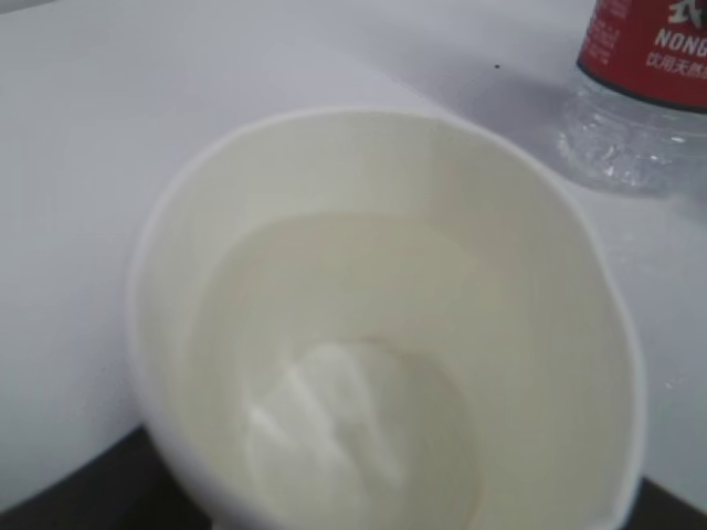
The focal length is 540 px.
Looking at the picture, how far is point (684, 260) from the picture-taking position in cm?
19.0

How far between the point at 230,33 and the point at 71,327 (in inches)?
7.56

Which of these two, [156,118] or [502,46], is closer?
[156,118]

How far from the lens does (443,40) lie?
0.986 ft

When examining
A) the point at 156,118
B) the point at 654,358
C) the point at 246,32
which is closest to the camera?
the point at 654,358

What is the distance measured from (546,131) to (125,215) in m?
0.178

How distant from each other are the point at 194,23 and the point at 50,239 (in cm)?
16.7

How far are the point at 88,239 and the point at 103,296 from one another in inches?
1.06

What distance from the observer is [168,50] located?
27.5 cm

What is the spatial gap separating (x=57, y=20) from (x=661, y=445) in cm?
32.9

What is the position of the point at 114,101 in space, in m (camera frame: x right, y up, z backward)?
(-0.105, 0.064, -0.241)

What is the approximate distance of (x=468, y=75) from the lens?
10.81 inches

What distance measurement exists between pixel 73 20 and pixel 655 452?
12.74 inches

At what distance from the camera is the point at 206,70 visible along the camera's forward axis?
0.263m

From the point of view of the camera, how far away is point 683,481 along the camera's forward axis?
0.449ft

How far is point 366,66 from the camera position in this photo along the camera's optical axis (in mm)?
275

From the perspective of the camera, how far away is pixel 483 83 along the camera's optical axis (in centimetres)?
27.0

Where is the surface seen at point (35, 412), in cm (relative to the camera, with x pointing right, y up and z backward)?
(-8.1, -4.2, -13.9)

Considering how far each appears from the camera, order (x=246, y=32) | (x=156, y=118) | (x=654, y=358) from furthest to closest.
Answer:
(x=246, y=32) > (x=156, y=118) > (x=654, y=358)

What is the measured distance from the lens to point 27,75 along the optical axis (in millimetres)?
251

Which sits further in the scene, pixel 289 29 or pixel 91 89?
pixel 289 29

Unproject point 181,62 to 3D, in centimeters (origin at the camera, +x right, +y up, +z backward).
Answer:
(-8.4, 9.0, -26.7)
